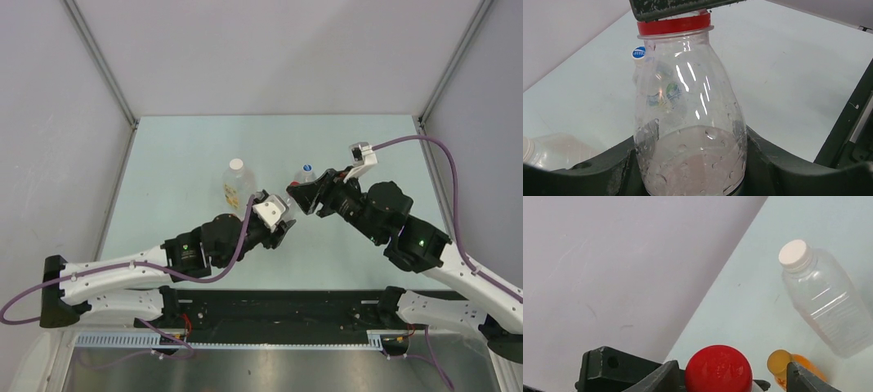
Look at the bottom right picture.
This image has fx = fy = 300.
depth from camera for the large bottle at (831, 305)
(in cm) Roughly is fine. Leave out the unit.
40

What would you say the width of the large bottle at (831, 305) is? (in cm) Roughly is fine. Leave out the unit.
8

